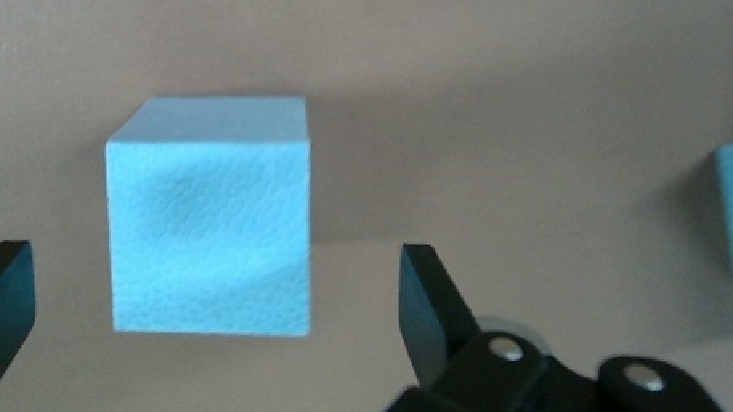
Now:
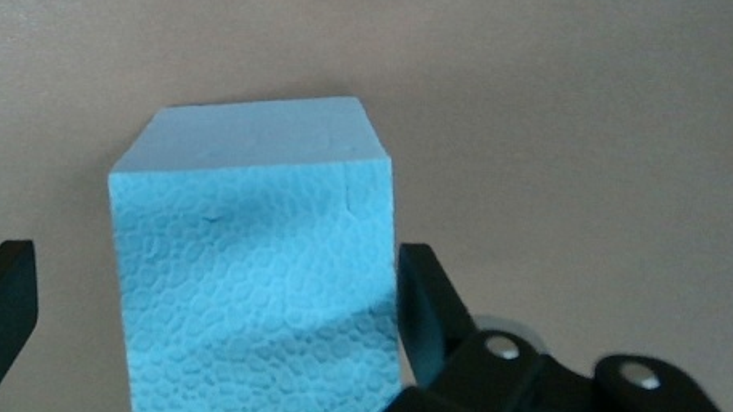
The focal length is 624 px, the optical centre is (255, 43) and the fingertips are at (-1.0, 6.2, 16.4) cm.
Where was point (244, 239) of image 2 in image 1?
[200, 195]
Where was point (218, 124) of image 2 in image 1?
[192, 112]
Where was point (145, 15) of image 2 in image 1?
[142, 24]
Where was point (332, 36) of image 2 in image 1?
[290, 48]
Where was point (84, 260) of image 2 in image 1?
[83, 214]
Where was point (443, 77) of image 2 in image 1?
[373, 86]
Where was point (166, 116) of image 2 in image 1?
[153, 103]
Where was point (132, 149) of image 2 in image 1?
[125, 126]
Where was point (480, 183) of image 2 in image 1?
[394, 171]
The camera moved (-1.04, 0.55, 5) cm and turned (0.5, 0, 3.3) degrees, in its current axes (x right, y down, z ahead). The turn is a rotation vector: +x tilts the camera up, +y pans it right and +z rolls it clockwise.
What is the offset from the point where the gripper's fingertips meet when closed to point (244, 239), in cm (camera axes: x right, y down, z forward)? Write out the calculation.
Same point in image 1: (200, 195)
Lens distortion: small
With the camera's turn undone = (200, 195) rotated by (-0.5, 0, -3.3) degrees = (209, 204)
Shift in x = 209 - 244 = -35 px
Pixels from centre = 209 - 255 = -46 px
Depth = (focal length × move right - pixels from centre × move ahead) / shift = (624 × (-1.04) - (-46) × 5) / (-35) = (-648.96 - (-230)) / (-35) = -418.96 / (-35) = 12.0 cm
Right of the camera = (x - centre x) × depth / focal length = (244 - 255) × 12.0 / 624 = -0.2 cm
Down from the camera = (y - centre y) × depth / focal length = (239 - 43) × 12.0 / 624 = 3.8 cm
Offset = (right, down, depth) - fingertips = (-0.2, 3.8, 12.0) - (-1.0, 6.2, 16.4) = (0.8, -2.4, -4.4) cm
Would the fingertips close on that exact spot? no
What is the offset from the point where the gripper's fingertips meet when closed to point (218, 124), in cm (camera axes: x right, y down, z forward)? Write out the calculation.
Same point in image 1: (192, 112)
Lens distortion: small
With the camera's turn undone = (192, 112) rotated by (-0.5, 0, -3.3) degrees = (196, 121)
Shift in x = 196 - 218 = -22 px
Pixels from centre = 196 - 255 = -59 px
Depth = (focal length × move right - pixels from centre × move ahead) / shift = (624 × (-1.04) - (-59) × 5) / (-22) = (-648.96 - (-295)) / (-22) = -353.96 / (-22) = 16.1 cm
Right of the camera = (x - centre x) × depth / focal length = (218 - 255) × 16.1 / 624 = -1.0 cm
Down from the camera = (y - centre y) × depth / focal length = (124 - 43) × 16.1 / 624 = 2.1 cm
Offset = (right, down, depth) - fingertips = (-1.0, 2.1, 16.1) - (-1.0, 6.2, 16.4) = (0.0, -4.1, -0.3) cm
Would the fingertips close on that exact spot? no
